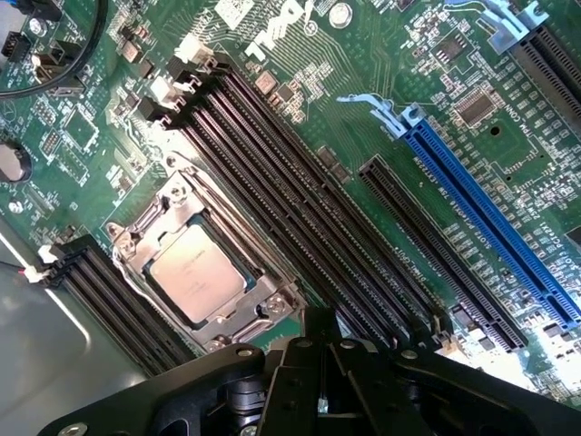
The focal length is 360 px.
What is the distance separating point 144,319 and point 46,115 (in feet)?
0.388

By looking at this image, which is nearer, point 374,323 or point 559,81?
point 559,81

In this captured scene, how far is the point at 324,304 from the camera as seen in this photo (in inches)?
6.40

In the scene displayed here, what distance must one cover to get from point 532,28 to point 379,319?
11.4 cm

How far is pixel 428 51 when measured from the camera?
12.1cm

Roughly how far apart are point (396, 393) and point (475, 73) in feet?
0.342

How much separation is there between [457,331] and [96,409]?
0.134m

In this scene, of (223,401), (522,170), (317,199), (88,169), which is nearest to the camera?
(223,401)

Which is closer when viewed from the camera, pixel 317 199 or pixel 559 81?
pixel 559 81

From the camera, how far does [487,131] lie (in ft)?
0.405

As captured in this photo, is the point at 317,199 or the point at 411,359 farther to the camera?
the point at 317,199

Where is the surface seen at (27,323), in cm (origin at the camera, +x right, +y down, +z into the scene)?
(-14.4, 5.6, 19.4)

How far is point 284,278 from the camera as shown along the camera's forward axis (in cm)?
16.4

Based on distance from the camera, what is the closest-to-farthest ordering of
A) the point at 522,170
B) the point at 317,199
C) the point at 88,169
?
the point at 522,170 < the point at 317,199 < the point at 88,169

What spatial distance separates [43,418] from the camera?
17.5 cm

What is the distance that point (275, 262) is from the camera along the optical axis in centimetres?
16.3

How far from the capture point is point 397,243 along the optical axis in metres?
0.145

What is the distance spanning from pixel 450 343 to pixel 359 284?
1.61 inches

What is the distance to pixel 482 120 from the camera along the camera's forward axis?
0.123 m

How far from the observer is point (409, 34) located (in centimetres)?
12.1

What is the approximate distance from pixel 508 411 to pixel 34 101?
23.0 cm

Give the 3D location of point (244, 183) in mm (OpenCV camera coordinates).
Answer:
(-20, -17, 156)

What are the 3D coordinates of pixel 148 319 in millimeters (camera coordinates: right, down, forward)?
(-79, 54, 198)
